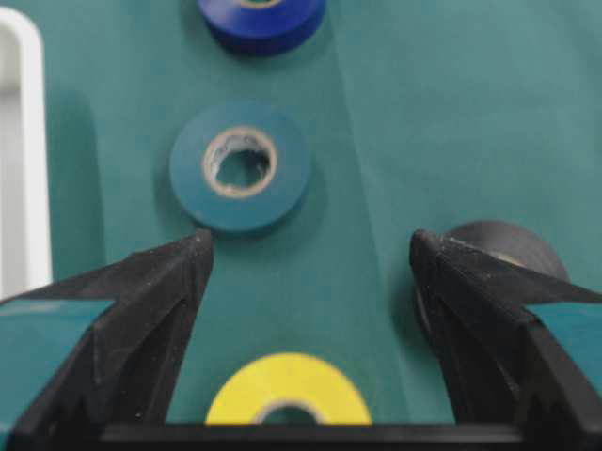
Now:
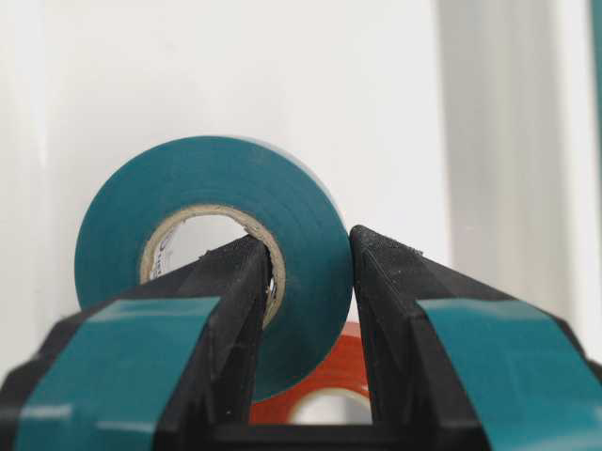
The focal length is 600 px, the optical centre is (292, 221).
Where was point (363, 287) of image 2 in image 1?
on the gripper
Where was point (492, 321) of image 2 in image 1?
on the gripper
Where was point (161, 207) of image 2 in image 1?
out of view
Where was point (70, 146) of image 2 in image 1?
out of view
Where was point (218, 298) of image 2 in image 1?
on the gripper
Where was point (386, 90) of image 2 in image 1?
out of view
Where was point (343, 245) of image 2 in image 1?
moved
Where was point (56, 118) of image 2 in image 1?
out of view
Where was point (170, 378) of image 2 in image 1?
on the gripper
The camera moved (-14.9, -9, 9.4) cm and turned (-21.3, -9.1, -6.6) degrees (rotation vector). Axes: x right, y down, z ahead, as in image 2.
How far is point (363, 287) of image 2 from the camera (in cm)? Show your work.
In image 1: it moves with the camera, so can't triangulate
Estimated depth ≈ 13.6 cm
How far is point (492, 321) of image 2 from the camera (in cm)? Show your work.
In image 1: it moves with the camera, so can't triangulate
Estimated depth ≈ 8.4 cm
